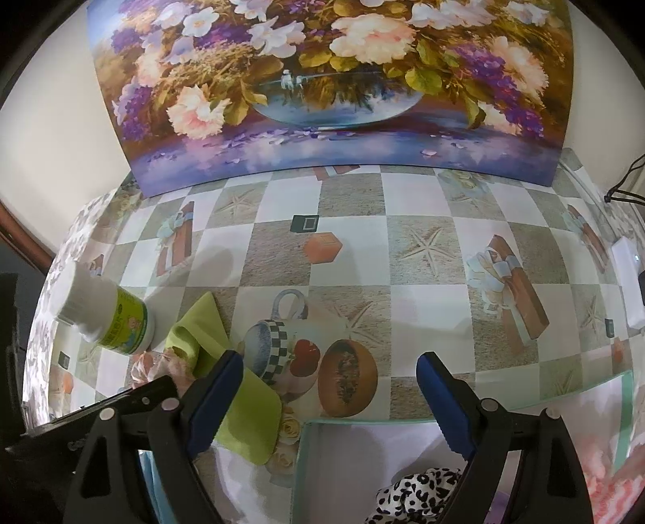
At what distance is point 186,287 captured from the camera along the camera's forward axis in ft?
0.707

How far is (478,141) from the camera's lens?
0.212 m

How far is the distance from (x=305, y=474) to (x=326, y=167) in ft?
0.941

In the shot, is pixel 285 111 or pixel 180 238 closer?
pixel 285 111

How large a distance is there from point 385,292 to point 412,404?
8.4 cm

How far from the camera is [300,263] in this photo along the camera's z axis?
205 mm

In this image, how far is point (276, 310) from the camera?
187 millimetres

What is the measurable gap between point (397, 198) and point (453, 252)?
76 mm

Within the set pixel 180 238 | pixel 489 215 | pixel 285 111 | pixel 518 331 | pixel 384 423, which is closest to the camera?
pixel 384 423

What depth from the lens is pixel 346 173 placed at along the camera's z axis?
0.258 m

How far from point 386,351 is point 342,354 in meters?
0.030

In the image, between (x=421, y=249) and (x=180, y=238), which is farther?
(x=180, y=238)

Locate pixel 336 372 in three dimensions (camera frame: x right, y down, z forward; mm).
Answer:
(10, 74, 157)

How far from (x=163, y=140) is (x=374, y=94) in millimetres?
263

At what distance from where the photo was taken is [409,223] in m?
0.209

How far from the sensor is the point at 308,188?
253 mm

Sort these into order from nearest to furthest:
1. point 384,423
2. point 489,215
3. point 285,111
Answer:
point 384,423 → point 489,215 → point 285,111

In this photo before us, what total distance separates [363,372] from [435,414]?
0.078m

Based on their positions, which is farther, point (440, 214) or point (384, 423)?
point (440, 214)

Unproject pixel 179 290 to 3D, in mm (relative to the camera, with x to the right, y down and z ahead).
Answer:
(-142, 25, 215)

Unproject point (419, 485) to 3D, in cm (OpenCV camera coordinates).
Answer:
(5.0, 11.3, 8.1)

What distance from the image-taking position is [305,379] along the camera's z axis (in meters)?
0.158

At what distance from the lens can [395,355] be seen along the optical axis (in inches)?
6.12
